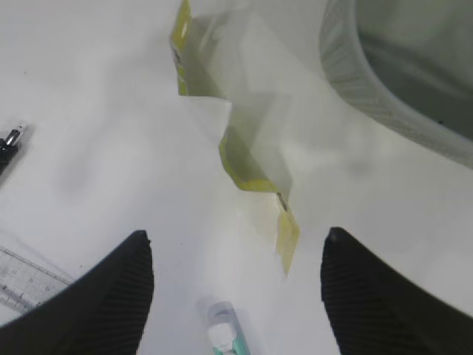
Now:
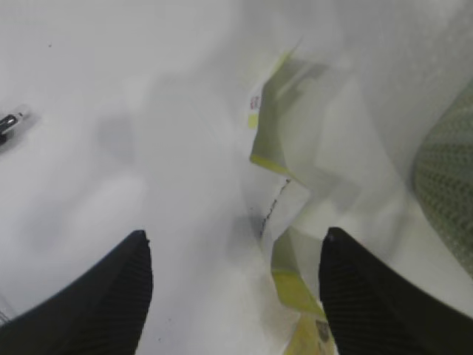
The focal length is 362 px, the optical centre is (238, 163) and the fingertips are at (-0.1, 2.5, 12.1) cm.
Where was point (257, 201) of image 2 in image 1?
[213, 131]
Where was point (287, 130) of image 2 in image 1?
[216, 72]
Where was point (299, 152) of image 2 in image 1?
[234, 86]
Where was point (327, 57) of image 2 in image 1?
[226, 5]
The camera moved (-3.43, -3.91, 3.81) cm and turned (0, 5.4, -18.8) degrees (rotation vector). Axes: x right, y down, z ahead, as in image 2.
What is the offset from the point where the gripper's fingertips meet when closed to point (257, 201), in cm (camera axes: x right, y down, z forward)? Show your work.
Same point in image 1: (213, 131)
Lens distortion: small
Without the rotation = (213, 131) rotated by (0, -5.4, 18.8) degrees = (191, 119)
Parallax in y = 119 − 201 = -82 px
Pixels from centre = 119 − 163 = -44 px
Depth = (focal length × move down − pixels from centre × move ahead) / parallax = (362 × (-3.91) − (-44) × 3.81) / (-82) = (-1415.42 − (-167.64)) / (-82) = -1247.78 / (-82) = 15.2 cm
Right of the camera = (x − centre x) × depth / focal length = (257 − 238) × 15.2 / 362 = 0.8 cm
Down from the camera = (y − centre y) × depth / focal length = (201 − 163) × 15.2 / 362 = 1.6 cm
Offset = (right, down, depth) − fingertips = (0.8, 1.6, 15.2) − (-0.1, 2.5, 12.1) = (0.9, -0.9, 3.1) cm
Between the fingers? no
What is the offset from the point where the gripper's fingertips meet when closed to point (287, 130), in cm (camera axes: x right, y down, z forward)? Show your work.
Same point in image 1: (216, 72)
Lens distortion: small
Without the rotation = (216, 72) rotated by (0, -5.4, 18.8) degrees = (213, 64)
Parallax in x = 213 − 287 = -74 px
Pixels from centre = 213 − 238 = -25 px
Depth = (focal length × move right − pixels from centre × move ahead) / parallax = (362 × (-3.43) − (-25) × 3.81) / (-74) = (-1241.66 − (-95.25)) / (-74) = -1146.41 / (-74) = 15.5 cm
Right of the camera = (x − centre x) × depth / focal length = (287 − 238) × 15.5 / 362 = 2.1 cm
Down from the camera = (y − centre y) × depth / focal length = (130 − 163) × 15.5 / 362 = -1.4 cm
Offset = (right, down, depth) − fingertips = (2.1, -1.4, 15.5) − (-0.1, 2.5, 12.1) = (2.2, -3.9, 3.4) cm
Between the fingers? no
